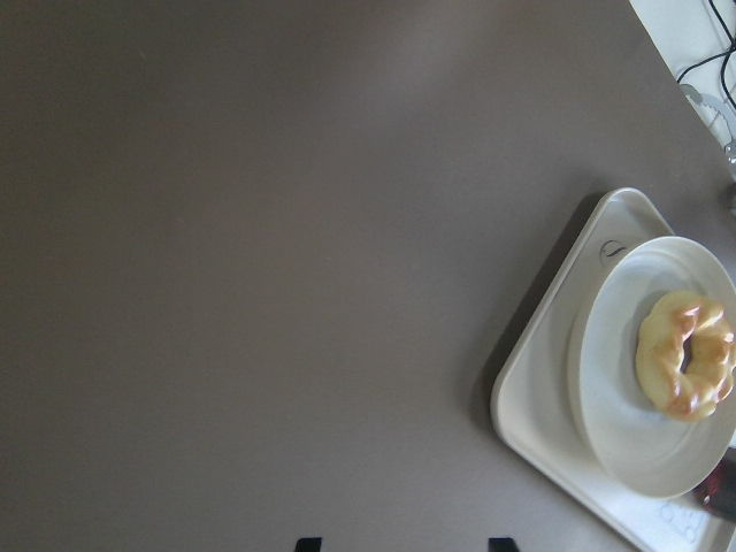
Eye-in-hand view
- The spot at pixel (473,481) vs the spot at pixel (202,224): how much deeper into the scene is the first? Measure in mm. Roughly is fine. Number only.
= 87
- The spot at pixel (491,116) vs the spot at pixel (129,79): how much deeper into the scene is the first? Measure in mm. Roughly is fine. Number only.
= 107
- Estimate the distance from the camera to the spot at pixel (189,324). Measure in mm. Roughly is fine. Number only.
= 239
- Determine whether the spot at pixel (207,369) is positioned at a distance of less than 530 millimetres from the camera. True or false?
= True.
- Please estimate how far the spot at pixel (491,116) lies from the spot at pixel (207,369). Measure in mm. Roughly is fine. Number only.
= 223
